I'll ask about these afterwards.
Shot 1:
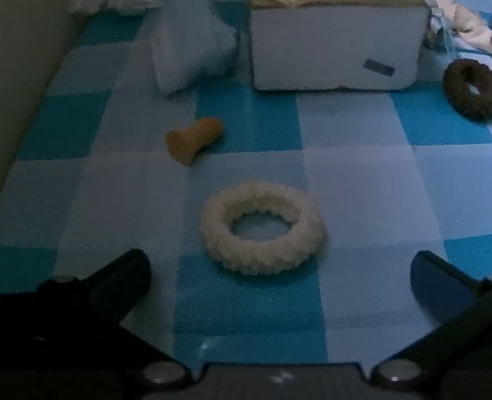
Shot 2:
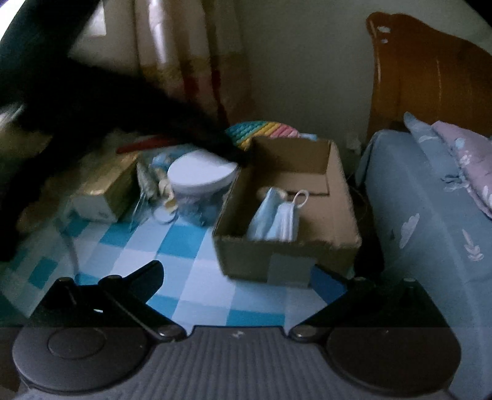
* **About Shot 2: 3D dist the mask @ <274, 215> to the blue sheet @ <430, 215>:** 50.0 cm
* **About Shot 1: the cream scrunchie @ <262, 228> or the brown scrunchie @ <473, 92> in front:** The cream scrunchie
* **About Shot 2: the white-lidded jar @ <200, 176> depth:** 27.6 cm
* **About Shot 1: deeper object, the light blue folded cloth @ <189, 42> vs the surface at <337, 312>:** The light blue folded cloth @ <189, 42>
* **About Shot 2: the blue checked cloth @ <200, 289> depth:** 23.1 cm
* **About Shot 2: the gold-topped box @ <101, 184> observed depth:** 30.7 cm
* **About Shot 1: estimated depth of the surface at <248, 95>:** 21.7 cm
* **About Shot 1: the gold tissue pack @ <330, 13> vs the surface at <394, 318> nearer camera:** The surface at <394, 318>
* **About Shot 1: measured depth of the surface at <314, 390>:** 5.6 cm
